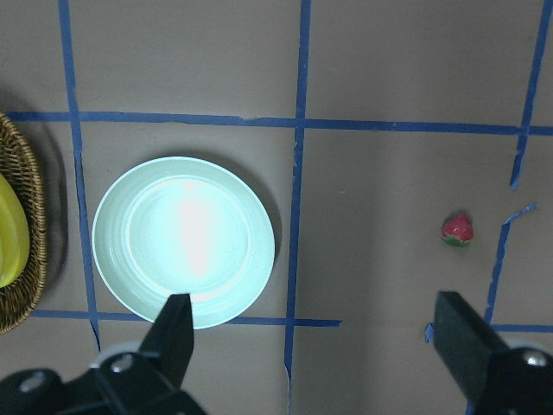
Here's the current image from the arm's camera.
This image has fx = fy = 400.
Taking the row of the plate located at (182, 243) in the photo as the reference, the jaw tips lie below it.
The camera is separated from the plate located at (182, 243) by 0.457 metres.
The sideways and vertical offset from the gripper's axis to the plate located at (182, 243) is 0.131 metres to the left and 0.065 metres down.
